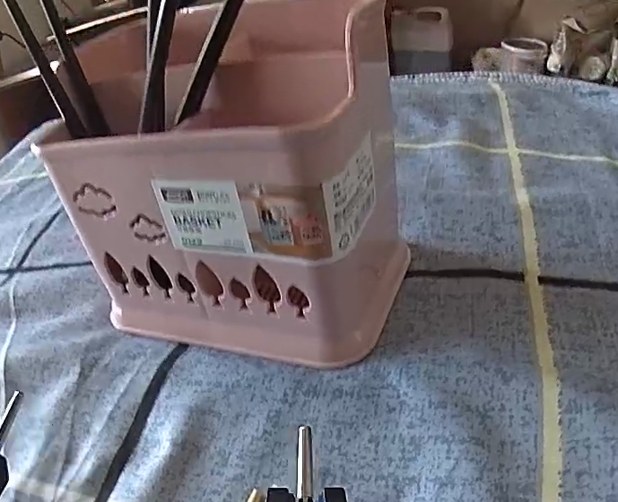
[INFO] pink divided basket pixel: (258, 269)
